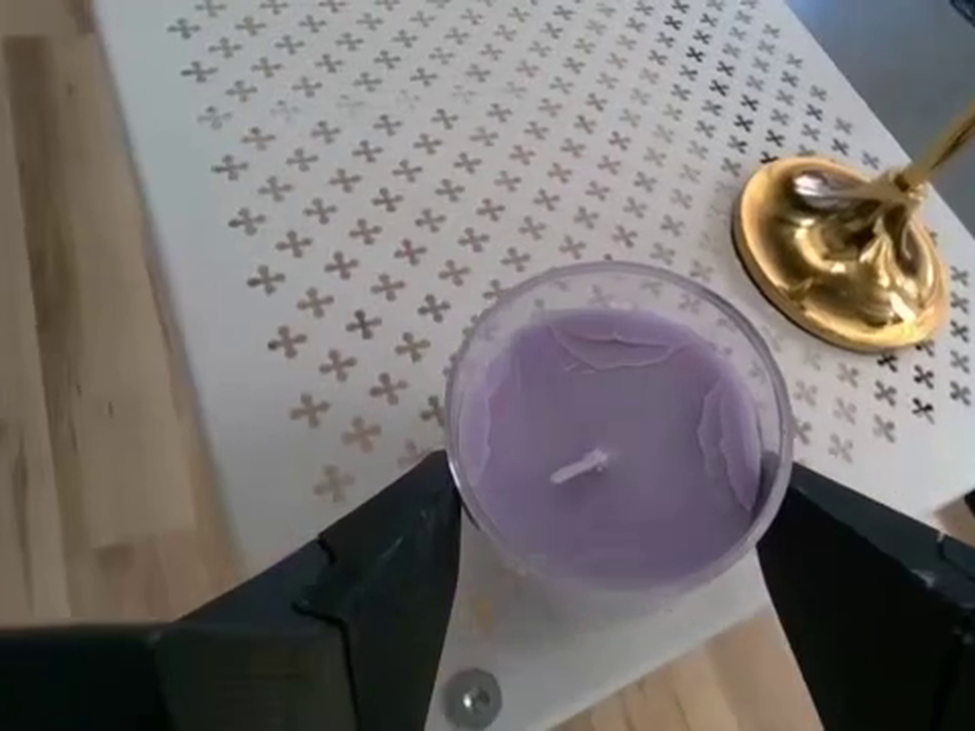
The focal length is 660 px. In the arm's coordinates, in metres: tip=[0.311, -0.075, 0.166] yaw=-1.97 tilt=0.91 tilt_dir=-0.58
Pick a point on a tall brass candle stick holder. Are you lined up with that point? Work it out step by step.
Tall brass candle stick holder: at (833, 242)
Spot straight below the gripper: (619, 478)
Gap right in the image ≈ 0.070 m
Gap up in the image ≈ 0.079 m
Image right, in the arm's axes = (cos(yaw), sin(yaw)) = (cos(-1.97), sin(-1.97)) = (-0.389, -0.921)
Image up, in the arm's axes = (-sin(yaw), cos(yaw)) = (0.921, -0.389)
Move = gap right × image right + gap up × image up = 0.070 × (-0.389, -0.921) + 0.079 × (0.921, -0.389) = (0.046, -0.095) m
Goal = tip + move = (0.311, -0.075) + (0.046, -0.095) = (0.357, -0.170) m
Length of the move = √(0.046² + (-0.095)²) = 0.106 m
Lined up (within 0.02 m)? 0.106 ≥ 0.02, so no
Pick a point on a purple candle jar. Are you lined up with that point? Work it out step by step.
Purple candle jar: at (620, 405)
Spot straight below the gripper: (619, 478)
Gap right in the image ≈ -0.003 m
Gap up in the image ≈ 0.007 m
Image right, in the arm's axes = (cos(yaw), sin(yaw)) = (cos(-1.97), sin(-1.97)) = (-0.389, -0.921)
Image up, in the arm's axes = (-sin(yaw), cos(yaw)) = (0.921, -0.389)
Move = gap right × image right + gap up × image up = -0.003 × (-0.389, -0.921) + 0.007 × (0.921, -0.389) = (0.008, 0.000) m
Goal = tip + move = (0.311, -0.075) + (0.008, 0.000) = (0.319, -0.075) m
Length of the move = √(0.008² + 0.000²) = 0.008 m
Lined up (within 0.02 m)? 0.008 < 0.02, so yes
